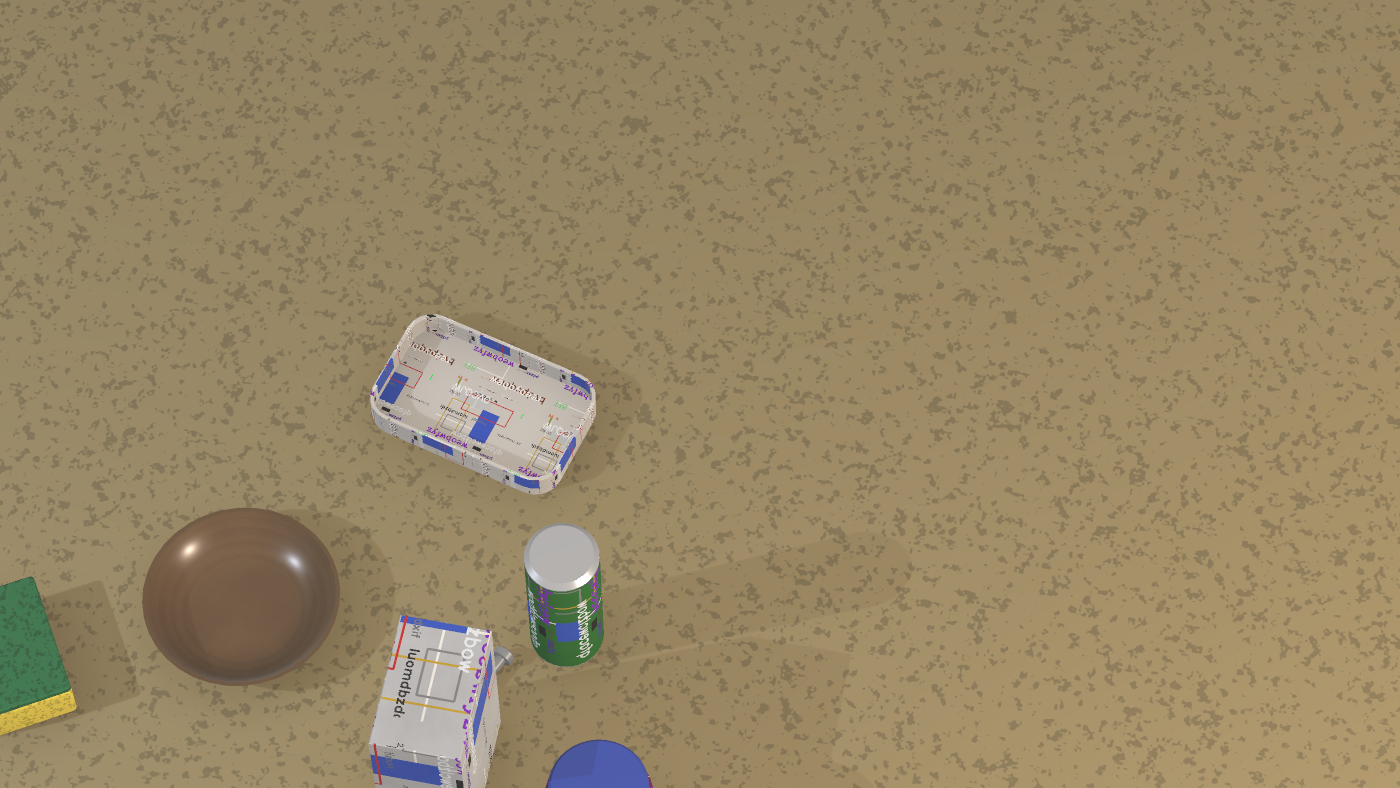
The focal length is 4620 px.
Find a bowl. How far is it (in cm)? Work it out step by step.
Pixel: (241, 596)
Endpoints: (143, 597), (339, 597)
Apparent size = 339 - 143 = 196 px
Physical size ≈ 14.1 cm
Depth = focal length × physical size / apparent size = 4620 × 14.1 / 196 = 332.4 cm
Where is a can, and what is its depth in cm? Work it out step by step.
Pixel: (564, 594)
Endpoints: (527, 597), (601, 592)
Apparent size = √((601 - 527)² + (597 - 592)²) = 74 px
Physical size ≈ 5.2 cm
Depth = focal length × physical size / apparent size = 4620 × 5.2 / 74 = 324.6 cm
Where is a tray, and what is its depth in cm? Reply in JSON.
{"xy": [483, 404], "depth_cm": 342.4}
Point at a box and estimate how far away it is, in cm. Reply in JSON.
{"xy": [436, 708], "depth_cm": 314.5}
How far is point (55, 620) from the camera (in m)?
3.346
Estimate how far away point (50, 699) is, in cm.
328.2
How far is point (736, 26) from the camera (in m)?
3.584
